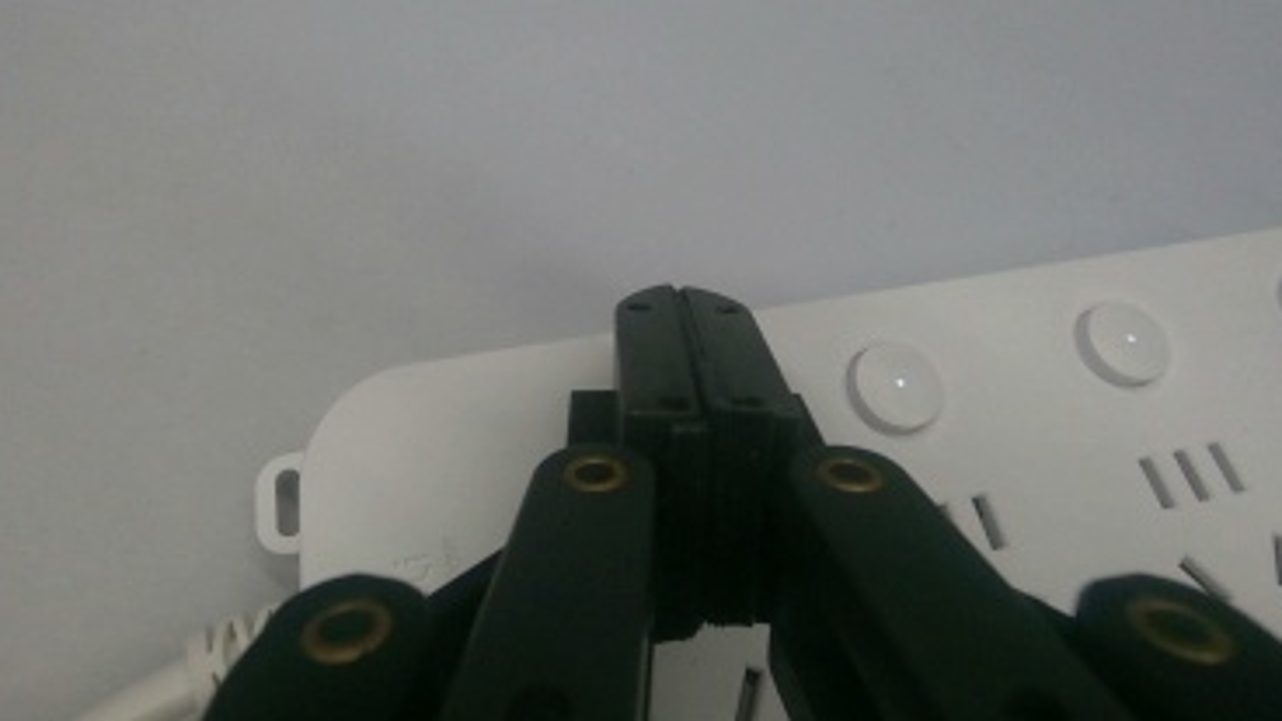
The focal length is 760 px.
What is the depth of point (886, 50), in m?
0.203
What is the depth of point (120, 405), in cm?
13.7
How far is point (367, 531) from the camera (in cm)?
10.8
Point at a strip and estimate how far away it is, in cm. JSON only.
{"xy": [1078, 409], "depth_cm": 12.3}
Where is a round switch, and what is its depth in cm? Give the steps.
Pixel: (897, 384)
Opposite edges: (858, 353), (927, 422)
Size in pixels = sqrt((927 - 858)^2 + (422 - 353)^2) = 98 px
True size: about 1.5 cm
Depth = focal length * true size / size in pixels = 760 * 1.5 / 98 = 11.6 cm
